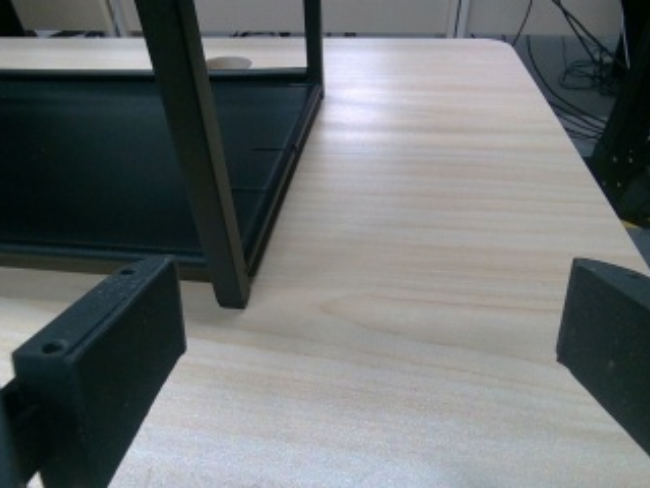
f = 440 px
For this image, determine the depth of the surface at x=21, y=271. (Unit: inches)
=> approximately 9.8 in
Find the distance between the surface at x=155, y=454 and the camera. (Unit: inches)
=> approximately 6.6 in
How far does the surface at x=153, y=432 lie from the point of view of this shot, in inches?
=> approximately 6.9 in
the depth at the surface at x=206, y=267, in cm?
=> approximately 23.1 cm
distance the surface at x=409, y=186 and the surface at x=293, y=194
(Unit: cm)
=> approximately 8.1 cm
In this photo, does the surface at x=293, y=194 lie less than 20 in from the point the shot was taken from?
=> yes
